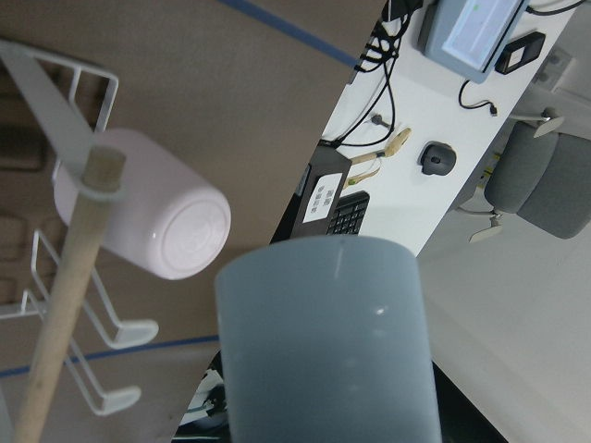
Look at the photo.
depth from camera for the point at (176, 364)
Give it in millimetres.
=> Roughly 581 mm from the viewpoint.
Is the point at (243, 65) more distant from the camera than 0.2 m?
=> yes
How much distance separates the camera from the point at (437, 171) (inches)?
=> Roughly 34.7 in from the viewpoint.
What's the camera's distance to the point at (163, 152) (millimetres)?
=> 267 mm.
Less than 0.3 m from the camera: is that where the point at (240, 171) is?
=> no
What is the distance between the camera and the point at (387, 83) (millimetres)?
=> 650 mm from the camera.
